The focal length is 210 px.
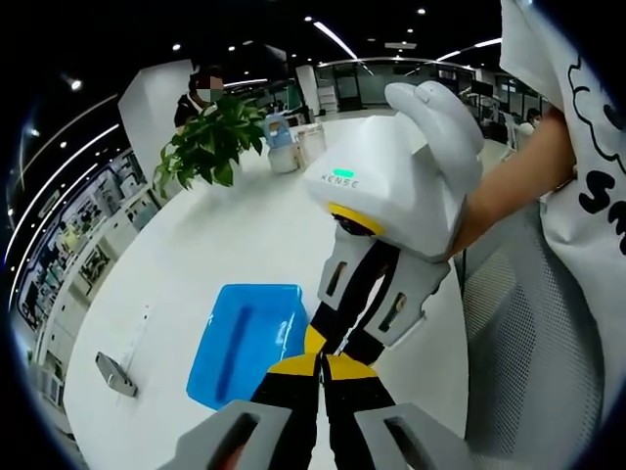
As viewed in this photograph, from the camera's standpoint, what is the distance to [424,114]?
0.200 ft

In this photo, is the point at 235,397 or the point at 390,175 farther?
the point at 235,397

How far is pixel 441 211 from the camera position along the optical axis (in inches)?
3.03

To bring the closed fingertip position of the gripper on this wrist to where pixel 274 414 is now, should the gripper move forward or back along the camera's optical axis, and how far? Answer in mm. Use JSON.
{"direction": "back", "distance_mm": 68}

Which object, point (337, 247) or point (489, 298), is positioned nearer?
point (337, 247)

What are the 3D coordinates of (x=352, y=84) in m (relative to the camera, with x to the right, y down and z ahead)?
(0.741, -4.308, 3.987)

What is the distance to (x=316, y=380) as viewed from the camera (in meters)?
0.080

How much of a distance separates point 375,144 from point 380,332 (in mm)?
108

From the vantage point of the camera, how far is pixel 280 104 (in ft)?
13.667

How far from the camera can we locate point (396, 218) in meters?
0.071

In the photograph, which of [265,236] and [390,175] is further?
[265,236]

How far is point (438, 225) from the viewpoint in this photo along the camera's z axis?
0.077 metres

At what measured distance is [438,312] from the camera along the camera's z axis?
0.234 metres

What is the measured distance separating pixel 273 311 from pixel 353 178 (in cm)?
25.3

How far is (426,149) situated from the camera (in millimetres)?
66

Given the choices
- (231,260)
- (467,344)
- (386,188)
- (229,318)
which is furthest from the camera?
(231,260)

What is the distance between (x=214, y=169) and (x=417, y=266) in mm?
563

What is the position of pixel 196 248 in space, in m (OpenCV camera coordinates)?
(-0.322, -0.009, 0.448)

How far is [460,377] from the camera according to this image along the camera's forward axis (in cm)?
16.7

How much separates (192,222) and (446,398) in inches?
28.98

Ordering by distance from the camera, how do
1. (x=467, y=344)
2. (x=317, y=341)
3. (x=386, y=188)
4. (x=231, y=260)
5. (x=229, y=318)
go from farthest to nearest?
(x=231, y=260)
(x=229, y=318)
(x=467, y=344)
(x=317, y=341)
(x=386, y=188)

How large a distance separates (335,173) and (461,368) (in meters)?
0.250

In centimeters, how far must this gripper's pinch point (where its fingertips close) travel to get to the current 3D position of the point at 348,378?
3.8

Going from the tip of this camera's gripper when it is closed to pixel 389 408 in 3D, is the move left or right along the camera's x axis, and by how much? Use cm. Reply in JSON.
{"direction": "right", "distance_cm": 1.8}

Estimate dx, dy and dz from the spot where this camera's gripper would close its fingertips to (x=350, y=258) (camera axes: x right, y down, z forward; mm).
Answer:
(15, -54, 26)

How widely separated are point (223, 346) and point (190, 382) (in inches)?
3.01

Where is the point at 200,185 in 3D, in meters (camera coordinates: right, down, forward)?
(-0.598, -0.321, 0.829)
